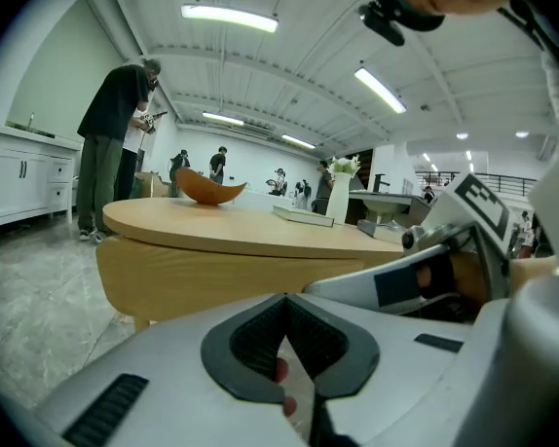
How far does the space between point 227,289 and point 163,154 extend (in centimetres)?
509.1

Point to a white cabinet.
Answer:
[16,180]

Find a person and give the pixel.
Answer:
(113, 141)

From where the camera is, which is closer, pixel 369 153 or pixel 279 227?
pixel 279 227

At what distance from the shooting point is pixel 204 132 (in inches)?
166.00

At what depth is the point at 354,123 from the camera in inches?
121.45

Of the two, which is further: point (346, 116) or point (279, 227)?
point (346, 116)

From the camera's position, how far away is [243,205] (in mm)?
1702

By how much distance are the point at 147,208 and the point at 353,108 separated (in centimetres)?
375.7

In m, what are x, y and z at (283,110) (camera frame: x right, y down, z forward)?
(0.103, -2.937, 3.256)

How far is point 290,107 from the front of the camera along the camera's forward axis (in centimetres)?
309.4

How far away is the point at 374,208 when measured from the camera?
1.275 m

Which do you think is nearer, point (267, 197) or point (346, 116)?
point (267, 197)

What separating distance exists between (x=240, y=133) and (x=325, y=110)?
2834mm

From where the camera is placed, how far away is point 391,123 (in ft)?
8.196

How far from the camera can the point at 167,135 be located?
335.3 centimetres

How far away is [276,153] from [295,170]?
961mm

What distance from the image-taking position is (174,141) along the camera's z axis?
3.895 meters

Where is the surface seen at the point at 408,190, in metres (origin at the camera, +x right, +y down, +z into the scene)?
(4.431, -1.140, 4.006)
